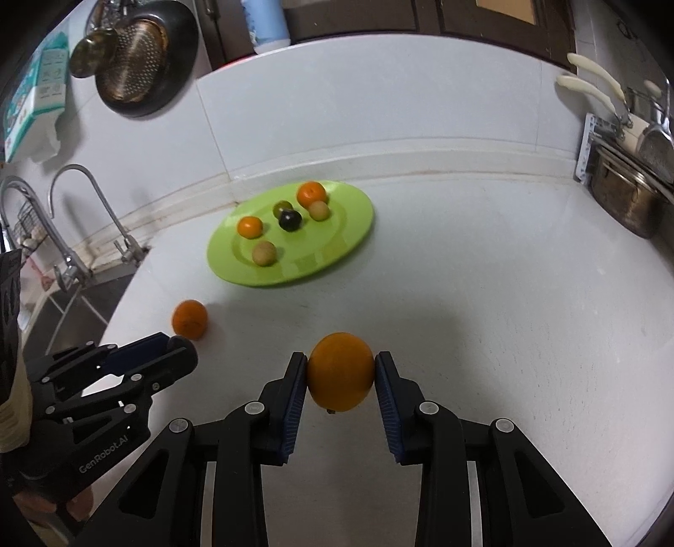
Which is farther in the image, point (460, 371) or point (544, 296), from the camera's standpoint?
point (544, 296)

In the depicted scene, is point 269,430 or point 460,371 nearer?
point 269,430

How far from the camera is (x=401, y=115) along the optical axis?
32.8 cm

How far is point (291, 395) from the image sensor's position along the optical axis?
8.6 cm

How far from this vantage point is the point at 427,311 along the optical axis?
0.702ft

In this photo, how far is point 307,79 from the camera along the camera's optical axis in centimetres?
28.3

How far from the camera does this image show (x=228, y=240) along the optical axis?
1.040ft

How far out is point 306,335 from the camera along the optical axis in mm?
217

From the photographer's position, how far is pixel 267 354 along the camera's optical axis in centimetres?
21.0

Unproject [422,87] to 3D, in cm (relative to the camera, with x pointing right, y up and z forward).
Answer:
(12.3, 30.4, 28.9)

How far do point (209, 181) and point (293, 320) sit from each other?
33.9 cm

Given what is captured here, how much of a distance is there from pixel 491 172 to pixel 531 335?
33.6 cm

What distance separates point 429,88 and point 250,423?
17.38 inches

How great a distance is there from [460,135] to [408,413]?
1.441 feet

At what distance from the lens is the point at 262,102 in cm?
30.4

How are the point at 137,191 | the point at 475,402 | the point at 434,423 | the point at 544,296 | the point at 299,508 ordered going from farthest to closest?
the point at 137,191
the point at 544,296
the point at 475,402
the point at 299,508
the point at 434,423

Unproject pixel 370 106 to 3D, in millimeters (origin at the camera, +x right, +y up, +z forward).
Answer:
(45, 276, 319)
